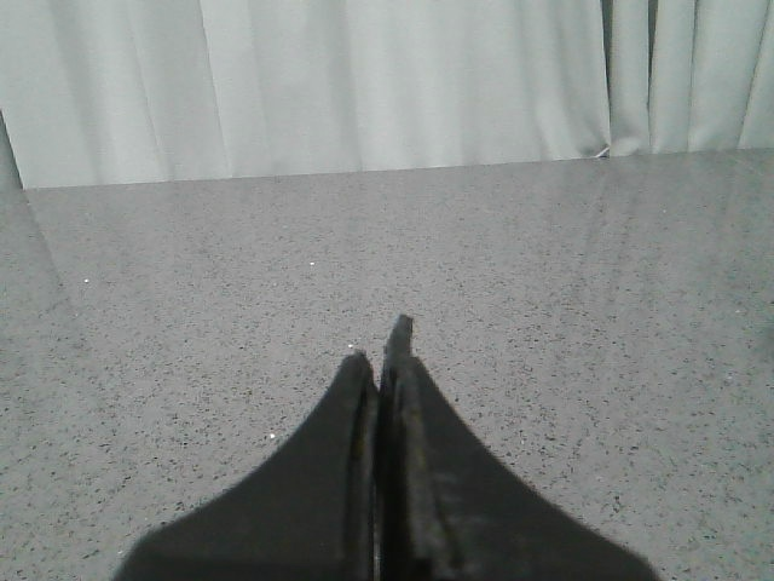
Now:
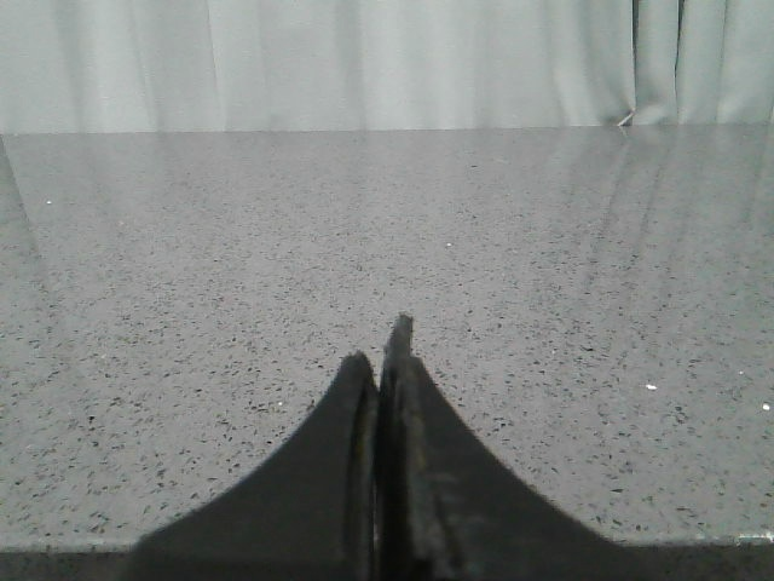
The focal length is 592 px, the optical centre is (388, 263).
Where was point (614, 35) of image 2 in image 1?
[589, 76]
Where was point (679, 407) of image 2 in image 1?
[616, 492]
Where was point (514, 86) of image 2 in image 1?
[498, 124]
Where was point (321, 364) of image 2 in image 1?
hidden
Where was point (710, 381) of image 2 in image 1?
[643, 466]
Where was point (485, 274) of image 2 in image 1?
[469, 352]
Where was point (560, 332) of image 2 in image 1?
[528, 416]
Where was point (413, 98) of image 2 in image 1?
[404, 138]
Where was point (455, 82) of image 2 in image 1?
[443, 123]
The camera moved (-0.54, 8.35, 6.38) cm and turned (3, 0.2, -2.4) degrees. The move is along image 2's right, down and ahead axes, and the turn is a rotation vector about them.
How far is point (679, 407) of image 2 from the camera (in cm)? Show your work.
Match in image 1: (616, 492)
Lens distortion: small
With the camera's turn undone = (616, 492) rotated by (-3, -0.2, 2.4) degrees = (608, 538)
Disparity in y = 538 - 407 = 131 px
Pixels from centre = 538 - 263 = 275 px
Depth = (focal length * move down - pixels from centre * move ahead) / disparity = (592 * 8.35 - 275 * 6.38) / 131 = (4943.2 - 1754.5) / 131 = 3188.7 / 131 = 24.3 cm
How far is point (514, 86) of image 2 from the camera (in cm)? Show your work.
Match in image 1: (498, 124)
Lens distortion: small
With the camera's turn undone = (498, 124) rotated by (-3, -0.2, 2.4) degrees = (500, 161)
Disparity in y = 161 - 86 = 75 px
Pixels from centre = 161 - 263 = -102 px
Depth = (focal length * move down - pixels from centre * move ahead) / disparity = (592 * 8.35 - (-102) * 6.38) / 75 = (4943.2 - (-650.76)) / 75 = 5593.96 / 75 = 74.6 cm
